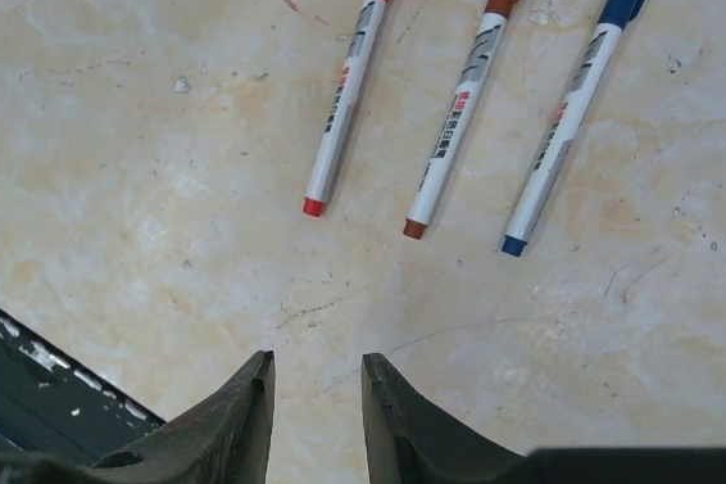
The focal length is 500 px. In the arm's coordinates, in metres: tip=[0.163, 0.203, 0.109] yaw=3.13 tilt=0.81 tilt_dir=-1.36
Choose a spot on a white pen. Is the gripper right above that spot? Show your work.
White pen: pixel (616, 13)
Where the gripper would land: (368, 309)
Gap right in the picture ≈ 0.101 m
Gap up in the picture ≈ 0.125 m
Picture right, in the arm's axes = (cos(yaw), sin(yaw)) = (cos(3.13), sin(3.13)) = (-1.000, 0.012)
Picture up, in the arm's axes = (-sin(yaw), cos(yaw)) = (-0.012, -1.000)
Move = gap right × picture right + gap up × picture up = 0.101 × (-1.000, 0.012) + 0.125 × (-0.012, -1.000) = (-0.103, -0.124) m
Goal = tip + move = (0.163, 0.203) + (-0.103, -0.124) = (0.060, 0.079) m
Length of the move = √((-0.103)² + (-0.124)²) = 0.161 m
Lined up (within 0.02 m)? 0.161 ≥ 0.02, so no
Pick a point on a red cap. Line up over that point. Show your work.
Red cap: pixel (313, 208)
Where the gripper would land: (368, 309)
Gap right in the picture ≈ -0.026 m
Gap up in the picture ≈ 0.049 m
Picture right, in the arm's axes = (cos(yaw), sin(yaw)) = (cos(3.13), sin(3.13)) = (-1.000, 0.012)
Picture up, in the arm's axes = (-sin(yaw), cos(yaw)) = (-0.012, -1.000)
Move = gap right × picture right + gap up × picture up = -0.026 × (-1.000, 0.012) + 0.049 × (-0.012, -1.000) = (0.025, -0.049) m
Goal = tip + move = (0.163, 0.203) + (0.025, -0.049) = (0.188, 0.154) m
Length of the move = √(0.025² + (-0.049)²) = 0.055 m
Lined up before the move (within 0.02 m)? 0.055 ≥ 0.02, so no
